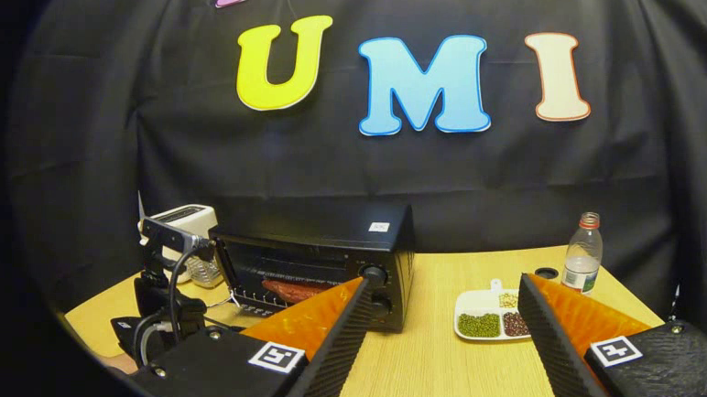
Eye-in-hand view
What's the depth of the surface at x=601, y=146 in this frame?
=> 55 centimeters
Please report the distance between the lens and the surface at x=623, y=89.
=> 49 centimeters
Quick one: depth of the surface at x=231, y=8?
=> 77 centimeters
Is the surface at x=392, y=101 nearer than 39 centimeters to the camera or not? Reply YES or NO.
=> NO
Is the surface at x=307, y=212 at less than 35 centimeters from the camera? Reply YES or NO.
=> NO
